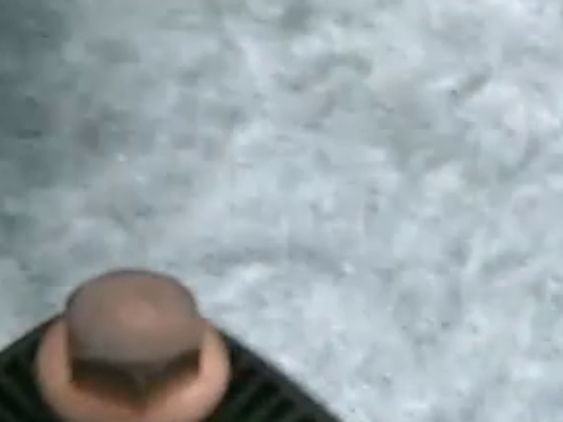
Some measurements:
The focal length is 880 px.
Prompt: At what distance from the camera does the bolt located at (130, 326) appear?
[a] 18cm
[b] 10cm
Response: b

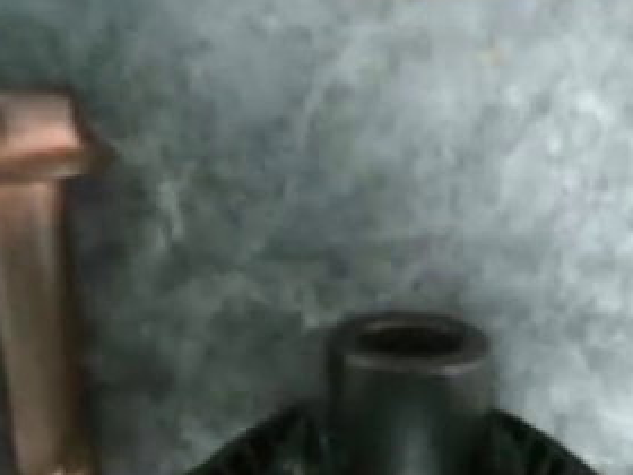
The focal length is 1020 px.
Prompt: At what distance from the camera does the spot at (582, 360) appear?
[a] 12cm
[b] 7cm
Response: a

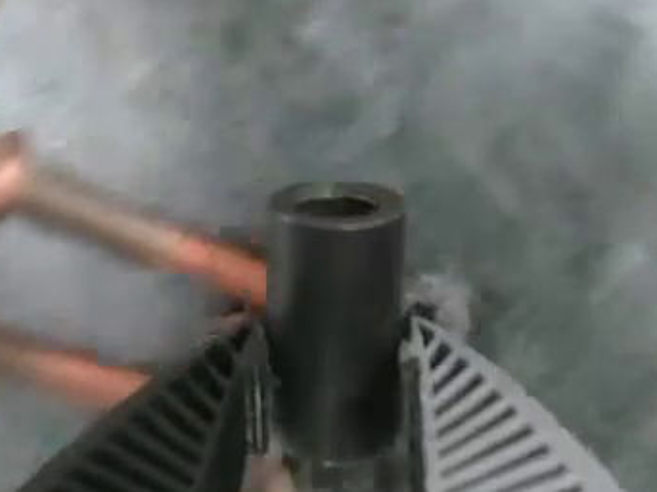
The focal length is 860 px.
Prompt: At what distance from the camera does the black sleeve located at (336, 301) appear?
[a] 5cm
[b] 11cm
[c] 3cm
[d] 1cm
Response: b

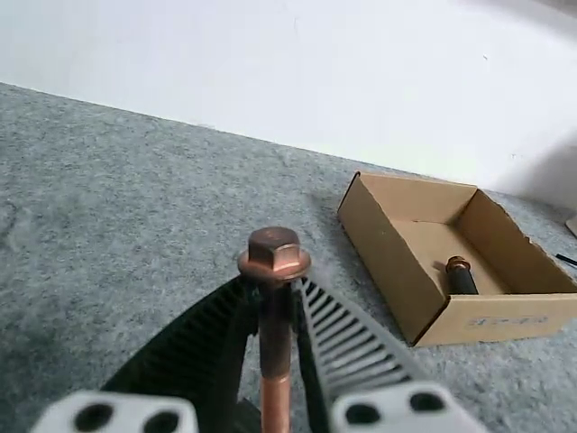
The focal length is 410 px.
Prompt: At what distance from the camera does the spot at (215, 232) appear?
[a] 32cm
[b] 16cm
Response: a

